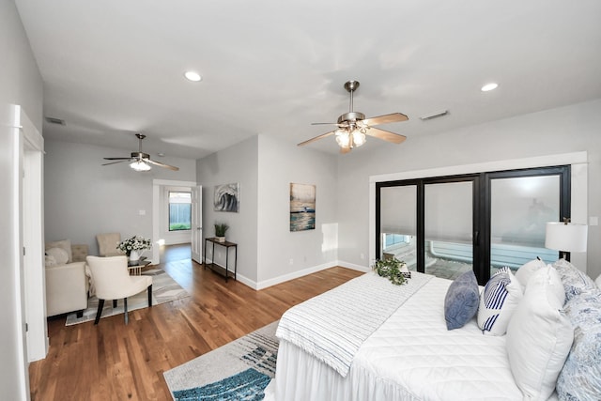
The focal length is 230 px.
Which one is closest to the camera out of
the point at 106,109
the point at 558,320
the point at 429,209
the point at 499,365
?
the point at 558,320

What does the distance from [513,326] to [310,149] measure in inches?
165

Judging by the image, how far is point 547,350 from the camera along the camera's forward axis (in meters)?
1.00

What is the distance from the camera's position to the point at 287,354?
169 centimetres

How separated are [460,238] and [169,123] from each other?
202 inches

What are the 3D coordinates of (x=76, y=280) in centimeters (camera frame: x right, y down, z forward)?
(-284, 101, 289)

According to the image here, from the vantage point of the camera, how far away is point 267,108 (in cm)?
300

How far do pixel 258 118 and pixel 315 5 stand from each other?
6.55 ft

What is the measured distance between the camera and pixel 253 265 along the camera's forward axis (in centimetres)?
410

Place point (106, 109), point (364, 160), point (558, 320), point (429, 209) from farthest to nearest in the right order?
point (364, 160) > point (429, 209) > point (106, 109) > point (558, 320)

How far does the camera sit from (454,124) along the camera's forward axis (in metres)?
3.56

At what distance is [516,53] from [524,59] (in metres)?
0.15

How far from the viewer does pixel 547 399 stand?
1.00 metres

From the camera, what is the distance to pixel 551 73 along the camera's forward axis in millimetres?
2211

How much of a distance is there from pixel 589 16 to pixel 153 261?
7.45 metres

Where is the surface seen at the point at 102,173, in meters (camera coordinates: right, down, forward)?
(-4.34, -0.60, 5.00)

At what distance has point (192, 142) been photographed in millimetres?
4578

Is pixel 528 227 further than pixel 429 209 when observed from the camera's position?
No

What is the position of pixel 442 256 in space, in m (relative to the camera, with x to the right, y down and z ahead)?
(2.56, 1.01, 4.09)

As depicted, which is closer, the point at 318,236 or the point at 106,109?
the point at 106,109

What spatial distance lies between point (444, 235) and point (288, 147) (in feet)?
10.7

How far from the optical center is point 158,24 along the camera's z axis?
5.40 ft

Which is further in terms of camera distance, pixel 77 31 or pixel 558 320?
pixel 77 31
